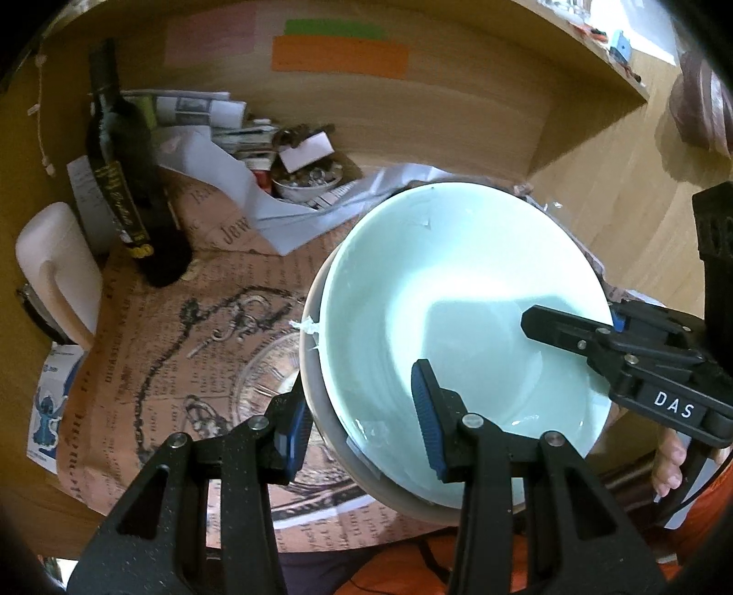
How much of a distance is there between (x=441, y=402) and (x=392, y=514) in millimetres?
136

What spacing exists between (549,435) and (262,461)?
8.3 centimetres

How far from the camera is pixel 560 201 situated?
42.3 cm

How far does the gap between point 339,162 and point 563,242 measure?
15.75 inches

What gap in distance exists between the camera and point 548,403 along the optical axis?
4.85 inches

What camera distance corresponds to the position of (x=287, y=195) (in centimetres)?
36.8

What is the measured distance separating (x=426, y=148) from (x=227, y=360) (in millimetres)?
452

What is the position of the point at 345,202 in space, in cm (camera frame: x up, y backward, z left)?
(13.3, -38.7, 2.9)

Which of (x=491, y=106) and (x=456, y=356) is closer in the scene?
(x=456, y=356)

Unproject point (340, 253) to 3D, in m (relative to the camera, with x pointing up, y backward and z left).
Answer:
(0.016, -0.105, 0.010)

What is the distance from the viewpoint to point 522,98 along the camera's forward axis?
1.219 ft

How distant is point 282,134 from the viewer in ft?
1.106

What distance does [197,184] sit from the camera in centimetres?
26.0

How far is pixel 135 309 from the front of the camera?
9.64 inches

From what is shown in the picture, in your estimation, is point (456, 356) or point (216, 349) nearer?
point (456, 356)

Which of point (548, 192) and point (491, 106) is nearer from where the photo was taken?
point (491, 106)

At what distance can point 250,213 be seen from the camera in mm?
322

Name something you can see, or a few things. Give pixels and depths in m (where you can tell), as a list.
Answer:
- pale green bowl [458, 311]: 0.153 m
- dark wine bottle [124, 183]
- white jug [60, 266]
- grey-brown bowl [316, 403]: 0.089 m
